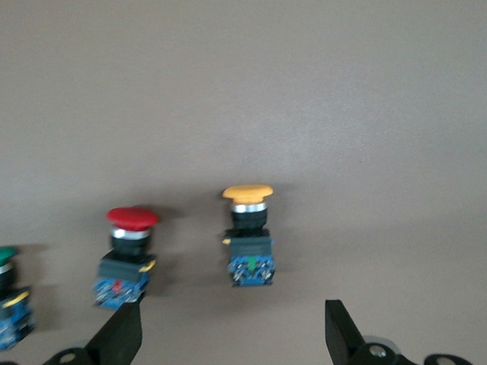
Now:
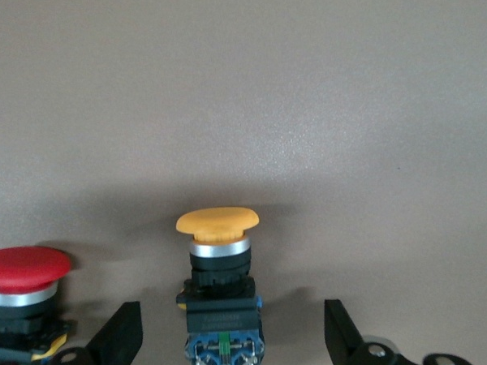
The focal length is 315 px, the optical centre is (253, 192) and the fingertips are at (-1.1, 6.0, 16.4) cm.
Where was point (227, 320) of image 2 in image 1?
[254, 249]
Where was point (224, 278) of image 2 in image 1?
[251, 225]
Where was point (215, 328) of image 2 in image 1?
[246, 253]
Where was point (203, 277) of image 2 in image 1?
[239, 224]
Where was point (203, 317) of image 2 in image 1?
[239, 247]
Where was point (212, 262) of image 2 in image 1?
[244, 215]
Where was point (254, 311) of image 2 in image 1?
[269, 245]
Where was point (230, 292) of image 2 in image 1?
[255, 232]
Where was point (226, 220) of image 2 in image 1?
[252, 191]
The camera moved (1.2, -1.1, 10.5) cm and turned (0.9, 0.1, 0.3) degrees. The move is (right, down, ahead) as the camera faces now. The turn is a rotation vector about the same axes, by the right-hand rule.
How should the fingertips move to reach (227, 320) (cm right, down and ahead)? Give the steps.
In image 1: (254, 249)
Lens distortion: small
Corrected for the turn = (254, 249) rotated by (-0.9, -0.1, -0.3) degrees = (254, 254)
Parallax in y = 254 - 320 = -66 px
Pixels from centre = 254 - 192 = 62 px
Depth = (focal length * move down - pixels from centre * move ahead) / parallax = (315 * (-1.1) - 62 * 10.5) / (-66) = (-346.5 - 651) / (-66) = -997.5 / (-66) = 15.1 cm
Right of the camera = (x - centre x) * depth / focal length = (227 - 253) * 15.1 / 315 = -1.2 cm
Down from the camera = (y - centre y) * depth / focal length = (320 - 192) * 15.1 / 315 = 6.1 cm
Offset = (right, down, depth) - fingertips = (-1.2, 6.1, 15.1) - (-1.1, 6.0, 16.4) = (-0.1, 0.1, -1.3) cm
Would the fingertips close on that exact spot? yes
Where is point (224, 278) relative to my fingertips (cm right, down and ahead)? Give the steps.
In image 1: (251, 225)
Lens distortion: small
Corrected for the turn = (251, 225) rotated by (-0.9, -0.1, -0.3) degrees = (251, 230)
Parallax in y = 230 - 278 = -48 px
Pixels from centre = 230 - 192 = 38 px
Depth = (focal length * move down - pixels from centre * move ahead) / parallax = (315 * (-1.1) - 38 * 10.5) / (-48) = (-346.5 - 399) / (-48) = -745.5 / (-48) = 15.5 cm
Right of the camera = (x - centre x) * depth / focal length = (224 - 253) * 15.5 / 315 = -1.4 cm
Down from the camera = (y - centre y) * depth / focal length = (278 - 192) * 15.5 / 315 = 4.2 cm
Offset = (right, down, depth) - fingertips = (-1.4, 4.2, 15.5) - (-1.1, 6.0, 16.4) = (-0.3, -1.8, -0.9) cm
Would the fingertips close on that exact spot? no
